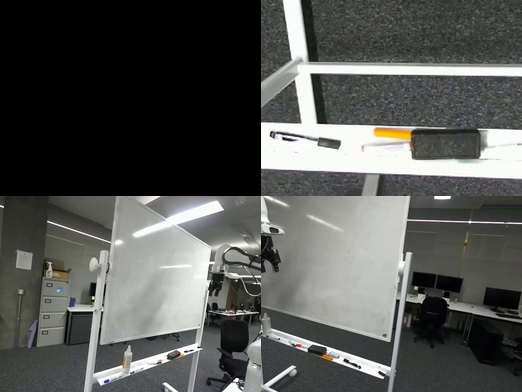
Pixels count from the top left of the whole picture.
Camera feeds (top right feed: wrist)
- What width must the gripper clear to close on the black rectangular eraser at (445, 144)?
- 5.7 centimeters
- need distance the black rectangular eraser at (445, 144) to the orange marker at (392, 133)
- 10.4 centimeters
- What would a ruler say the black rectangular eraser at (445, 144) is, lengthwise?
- 13.2 centimeters
